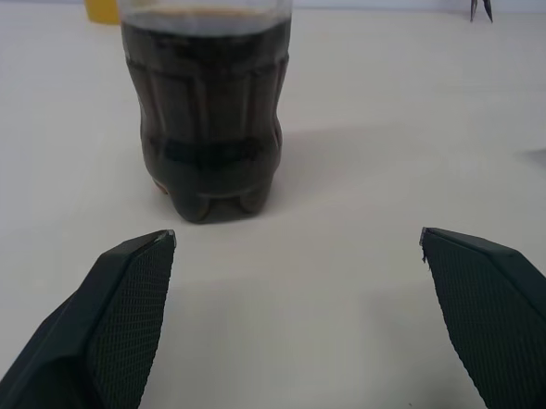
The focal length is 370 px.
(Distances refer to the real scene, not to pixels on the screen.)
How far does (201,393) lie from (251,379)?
0.055ft

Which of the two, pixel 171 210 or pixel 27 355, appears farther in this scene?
pixel 171 210

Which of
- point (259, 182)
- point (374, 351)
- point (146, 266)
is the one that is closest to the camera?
point (146, 266)

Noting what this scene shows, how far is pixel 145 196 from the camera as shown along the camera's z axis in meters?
0.181

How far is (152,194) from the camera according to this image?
182 millimetres

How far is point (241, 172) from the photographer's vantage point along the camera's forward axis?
0.507ft

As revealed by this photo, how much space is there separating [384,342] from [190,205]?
94 millimetres

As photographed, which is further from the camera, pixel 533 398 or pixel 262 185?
pixel 262 185

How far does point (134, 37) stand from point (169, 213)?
7.8 centimetres

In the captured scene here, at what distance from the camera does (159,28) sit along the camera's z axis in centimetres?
11.9

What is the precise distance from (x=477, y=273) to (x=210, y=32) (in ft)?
0.340

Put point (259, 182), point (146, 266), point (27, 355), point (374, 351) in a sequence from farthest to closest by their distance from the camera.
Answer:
point (259, 182), point (374, 351), point (146, 266), point (27, 355)

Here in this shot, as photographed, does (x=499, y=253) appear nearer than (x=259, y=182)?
Yes

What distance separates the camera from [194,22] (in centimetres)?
11.7

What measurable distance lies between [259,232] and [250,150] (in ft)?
0.123

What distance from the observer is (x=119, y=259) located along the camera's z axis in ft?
0.243

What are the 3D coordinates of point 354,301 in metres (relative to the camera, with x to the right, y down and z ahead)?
(0.029, 0.035, 0.130)

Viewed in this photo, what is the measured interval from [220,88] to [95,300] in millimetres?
89

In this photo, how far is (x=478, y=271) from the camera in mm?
77

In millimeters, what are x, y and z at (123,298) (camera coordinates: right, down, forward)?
(-28, 18, 67)

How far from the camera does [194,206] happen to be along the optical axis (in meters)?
0.160

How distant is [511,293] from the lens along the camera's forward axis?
0.221 feet

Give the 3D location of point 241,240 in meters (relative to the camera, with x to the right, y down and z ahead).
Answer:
(-0.014, 0.016, 0.159)
